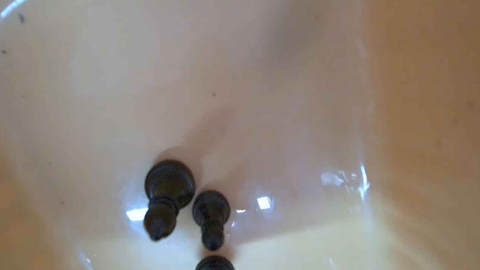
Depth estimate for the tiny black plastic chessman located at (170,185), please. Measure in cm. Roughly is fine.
Approximately 9 cm.
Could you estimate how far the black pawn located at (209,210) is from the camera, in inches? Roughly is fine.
Roughly 4 in.
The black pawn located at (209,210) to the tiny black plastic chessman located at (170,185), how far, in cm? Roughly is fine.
They're about 2 cm apart.
